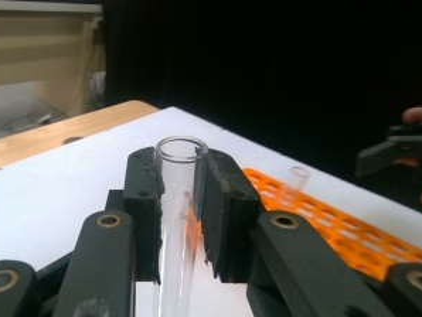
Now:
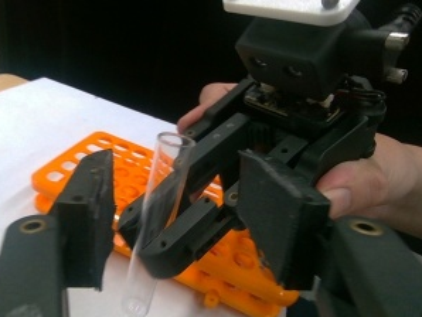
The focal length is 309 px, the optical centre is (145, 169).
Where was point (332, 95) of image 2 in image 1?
out of view
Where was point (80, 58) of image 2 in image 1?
[181, 83]
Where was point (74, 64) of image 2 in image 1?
[175, 88]
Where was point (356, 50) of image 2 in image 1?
out of view
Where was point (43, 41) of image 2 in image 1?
[148, 66]
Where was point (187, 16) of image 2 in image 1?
[301, 48]
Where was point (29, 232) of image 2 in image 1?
on the gripper
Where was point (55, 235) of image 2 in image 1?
on the gripper
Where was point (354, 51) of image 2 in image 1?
out of view
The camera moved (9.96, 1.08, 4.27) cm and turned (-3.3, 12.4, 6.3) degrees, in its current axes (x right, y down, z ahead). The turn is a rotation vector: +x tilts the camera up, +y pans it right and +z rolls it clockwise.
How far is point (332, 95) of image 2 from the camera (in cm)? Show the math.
In image 1: out of view, so can't triangulate
Depth by eye ≈ 14.8 cm
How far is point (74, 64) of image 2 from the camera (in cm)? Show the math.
In image 1: (175, 88)
Lens distortion: small
With the camera's turn undone = (175, 88) rotated by (3.3, -12.4, -6.3) degrees = (98, 69)
Disparity in x = 98 − 74 = 24 px
Pixels from centre = 98 − 145 = -47 px
Depth = (focal length × move right − pixels from centre × move ahead) ÷ disparity = (309 × 9.96 − (-47) × 4.27) ÷ 24 = (3077.64 − (-200.69)) ÷ 24 = 3278.33 ÷ 24 = 136.6 cm
